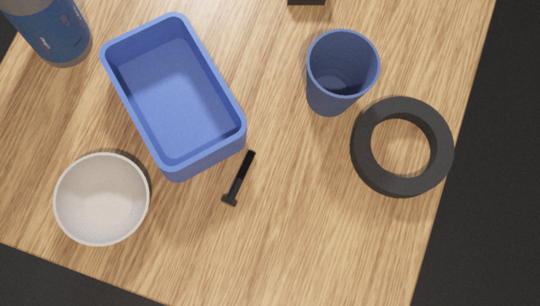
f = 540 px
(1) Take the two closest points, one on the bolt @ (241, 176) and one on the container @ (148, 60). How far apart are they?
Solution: 0.7 cm
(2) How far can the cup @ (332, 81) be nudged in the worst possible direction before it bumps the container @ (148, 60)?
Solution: 7.5 cm
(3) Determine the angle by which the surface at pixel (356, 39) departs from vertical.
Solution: 7 deg
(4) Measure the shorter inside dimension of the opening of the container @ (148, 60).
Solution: 9.2 cm
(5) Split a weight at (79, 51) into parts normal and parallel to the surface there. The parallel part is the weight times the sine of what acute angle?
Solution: 90 deg
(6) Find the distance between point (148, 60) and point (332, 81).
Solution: 21.7 cm
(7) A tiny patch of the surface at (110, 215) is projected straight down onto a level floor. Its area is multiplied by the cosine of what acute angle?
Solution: 0 deg
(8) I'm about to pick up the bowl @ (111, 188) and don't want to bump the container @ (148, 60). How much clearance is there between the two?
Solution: 1.7 cm
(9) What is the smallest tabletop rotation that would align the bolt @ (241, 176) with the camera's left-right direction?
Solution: 66 deg
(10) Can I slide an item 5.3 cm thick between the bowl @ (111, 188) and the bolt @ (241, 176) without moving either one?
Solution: yes
